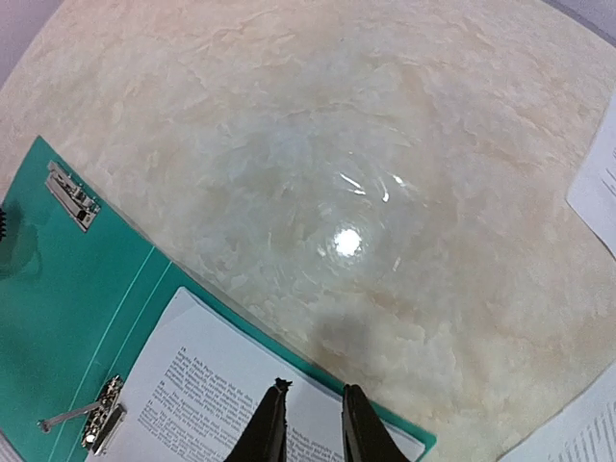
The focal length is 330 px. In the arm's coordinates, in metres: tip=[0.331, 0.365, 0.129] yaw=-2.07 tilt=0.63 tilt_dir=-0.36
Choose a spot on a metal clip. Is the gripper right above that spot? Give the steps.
Metal clip: pixel (69, 192)
Going straight down, the gripper lands at: (331, 343)
Error right in the picture ≈ -0.244 m
Error up in the picture ≈ 0.123 m
Picture right, in the arm's axes = (cos(yaw), sin(yaw)) = (cos(-2.07), sin(-2.07)) = (-0.479, -0.878)
Picture up, in the arm's axes = (-sin(yaw), cos(yaw)) = (0.878, -0.479)
Move = error right × picture right + error up × picture up = -0.244 × (-0.479, -0.878) + 0.123 × (0.878, -0.479) = (0.225, 0.155) m
Target = tip + move = (0.331, 0.365) + (0.225, 0.155) = (0.556, 0.520) m
Length of the move = √(0.225² + 0.155²) = 0.273 m
Lined up (within 0.02 m)? 0.273 ≥ 0.02, so no
